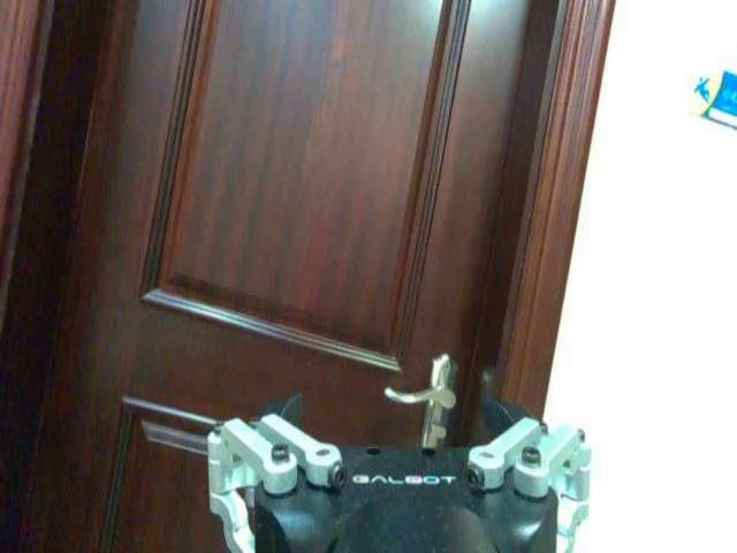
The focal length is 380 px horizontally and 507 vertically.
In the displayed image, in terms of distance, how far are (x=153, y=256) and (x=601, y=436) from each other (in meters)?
0.71

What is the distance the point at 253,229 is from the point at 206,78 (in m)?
0.19

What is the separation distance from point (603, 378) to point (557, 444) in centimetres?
50.4

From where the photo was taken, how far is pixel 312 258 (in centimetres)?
60.8

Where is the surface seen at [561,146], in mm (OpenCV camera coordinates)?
(266, -143, 533)

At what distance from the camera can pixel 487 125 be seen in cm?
63.2

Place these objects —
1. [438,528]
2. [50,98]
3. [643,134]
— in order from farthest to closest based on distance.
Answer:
[643,134], [50,98], [438,528]

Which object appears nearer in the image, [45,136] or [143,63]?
[45,136]

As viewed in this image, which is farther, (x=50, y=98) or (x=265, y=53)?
(x=265, y=53)

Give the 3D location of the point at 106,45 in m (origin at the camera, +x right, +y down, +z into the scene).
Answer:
(-0.403, -0.264, 0.557)

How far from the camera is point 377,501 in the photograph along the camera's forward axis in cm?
11.5

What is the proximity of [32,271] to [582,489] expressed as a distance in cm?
65.2

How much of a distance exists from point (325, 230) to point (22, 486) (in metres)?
0.52

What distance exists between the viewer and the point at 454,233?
62.9 centimetres

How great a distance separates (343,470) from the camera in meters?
0.12

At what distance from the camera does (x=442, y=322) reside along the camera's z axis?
2.057 ft

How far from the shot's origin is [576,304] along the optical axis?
551 millimetres

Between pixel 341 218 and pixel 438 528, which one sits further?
pixel 341 218

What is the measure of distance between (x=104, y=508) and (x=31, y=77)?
469 mm

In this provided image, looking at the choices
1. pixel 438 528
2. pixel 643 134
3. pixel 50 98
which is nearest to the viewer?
pixel 438 528

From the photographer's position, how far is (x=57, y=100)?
19.63 inches

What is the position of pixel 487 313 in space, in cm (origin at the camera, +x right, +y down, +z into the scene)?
(18.0, 4.0, 59.7)

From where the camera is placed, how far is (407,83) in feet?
2.04
